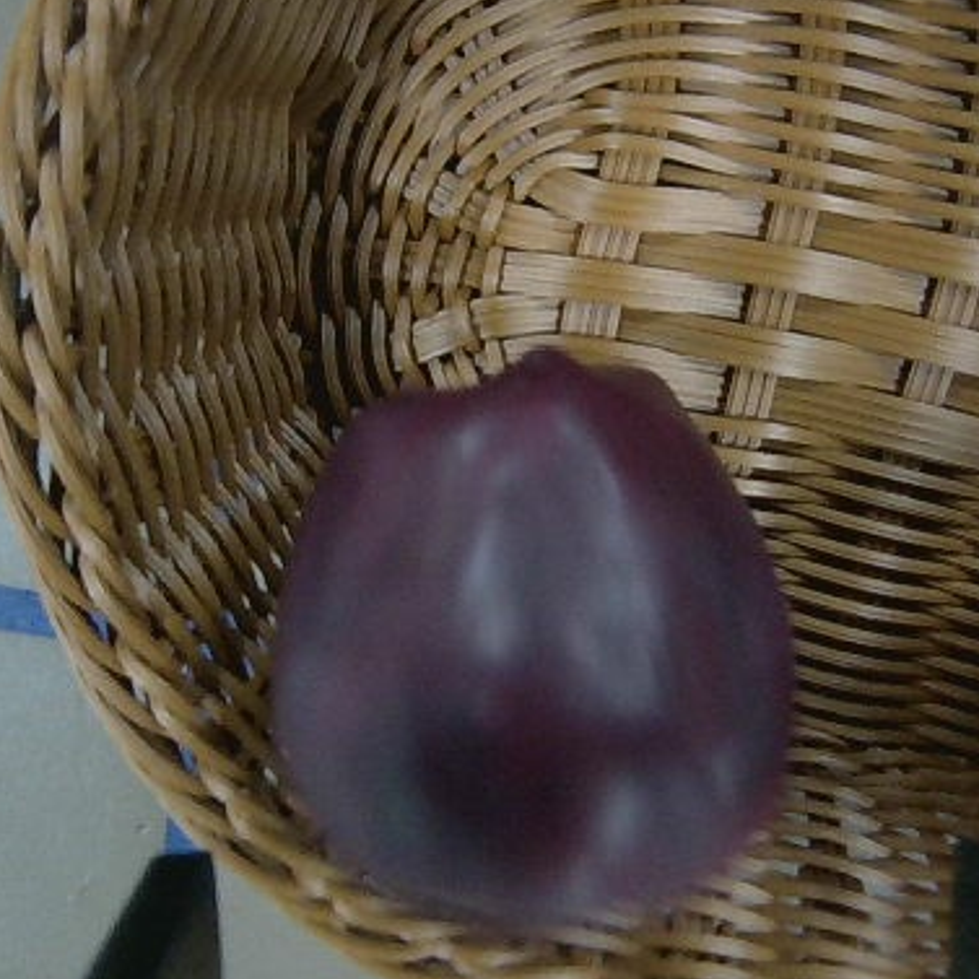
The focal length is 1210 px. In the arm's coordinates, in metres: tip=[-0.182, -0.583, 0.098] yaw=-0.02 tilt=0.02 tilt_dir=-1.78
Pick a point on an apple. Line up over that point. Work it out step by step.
Apple: at (531, 671)
Spot straight below the gripper: (570, 823)
Error right in the image ~ -0.005 m
Error up in the image ~ 0.024 m
Image right, in the arm's axes = (cos(yaw), sin(yaw)) = (cos(-0.02), sin(-0.02)) = (1.000, -0.020)
Image up, in the arm's axes = (-sin(yaw), cos(yaw)) = (0.020, 1.000)
Move = error right * image right + error up * image up = -0.005 * (1.000, -0.020) + 0.024 * (0.020, 1.000) = (-0.005, 0.024) m
New position = tip + move = (-0.182, -0.583) + (-0.005, 0.024) = (-0.187, -0.559) m
Length of the move = sqrt((-0.005)**2 + 0.024**2) = 0.025 m
Lined up before the move (within 0.02 m)? 0.025 >= 0.02, so no
